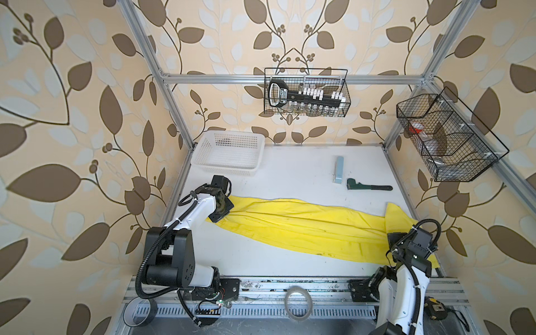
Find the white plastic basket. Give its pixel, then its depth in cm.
(219, 152), 118.1 cm
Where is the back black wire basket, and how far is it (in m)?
(321, 91), 0.831 m
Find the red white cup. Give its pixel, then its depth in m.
(416, 128), 0.826 m
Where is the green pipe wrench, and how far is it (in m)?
(351, 184), 1.033 m
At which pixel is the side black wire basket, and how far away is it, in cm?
(453, 144), 74.9 cm
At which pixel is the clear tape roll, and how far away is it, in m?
(296, 289), 0.784 m
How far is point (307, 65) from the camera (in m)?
0.904
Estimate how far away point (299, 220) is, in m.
0.887
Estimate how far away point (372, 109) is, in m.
1.078
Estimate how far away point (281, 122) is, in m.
1.141
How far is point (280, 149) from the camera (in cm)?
123.7
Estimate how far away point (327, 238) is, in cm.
85.8
